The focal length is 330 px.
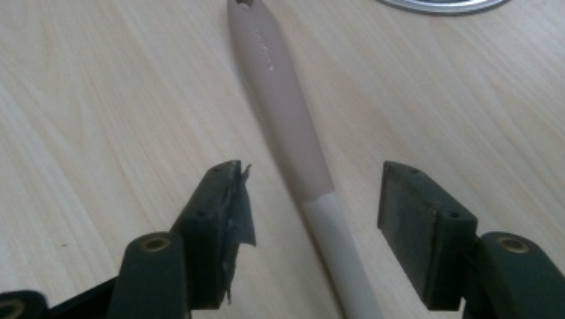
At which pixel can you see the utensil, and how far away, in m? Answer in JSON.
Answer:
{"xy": [287, 124], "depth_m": 0.160}

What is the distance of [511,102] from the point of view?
0.17 meters

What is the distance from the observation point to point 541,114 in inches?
6.82

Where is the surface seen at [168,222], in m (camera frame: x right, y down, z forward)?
(-0.050, 0.028, 0.145)

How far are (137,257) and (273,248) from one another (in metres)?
0.09

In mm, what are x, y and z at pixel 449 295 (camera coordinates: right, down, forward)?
(37, 30, 72)

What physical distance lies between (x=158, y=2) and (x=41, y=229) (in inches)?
5.17

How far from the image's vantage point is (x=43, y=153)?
0.15 metres

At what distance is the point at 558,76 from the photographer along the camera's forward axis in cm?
18.2

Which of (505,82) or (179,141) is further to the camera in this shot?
(505,82)

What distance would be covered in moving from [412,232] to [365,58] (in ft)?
0.40

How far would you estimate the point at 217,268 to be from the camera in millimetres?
71

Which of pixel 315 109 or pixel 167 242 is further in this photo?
pixel 315 109

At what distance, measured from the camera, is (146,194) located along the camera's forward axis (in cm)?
14.8

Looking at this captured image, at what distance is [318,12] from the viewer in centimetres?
18.8

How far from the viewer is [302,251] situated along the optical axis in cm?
14.4

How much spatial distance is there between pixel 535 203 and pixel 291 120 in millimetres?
124

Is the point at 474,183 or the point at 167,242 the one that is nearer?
the point at 167,242
